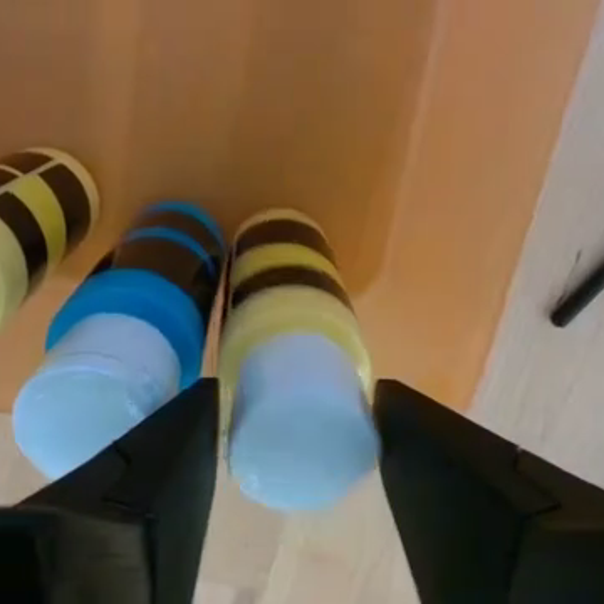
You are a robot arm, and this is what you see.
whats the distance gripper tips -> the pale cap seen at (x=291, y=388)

roughly 19 mm

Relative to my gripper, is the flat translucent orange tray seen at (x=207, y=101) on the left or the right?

left

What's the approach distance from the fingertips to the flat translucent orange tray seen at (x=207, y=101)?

roughly 80 mm

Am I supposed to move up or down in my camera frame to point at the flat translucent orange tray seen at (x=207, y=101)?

up

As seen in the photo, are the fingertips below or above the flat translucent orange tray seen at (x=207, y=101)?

below

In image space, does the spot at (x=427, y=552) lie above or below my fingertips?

below

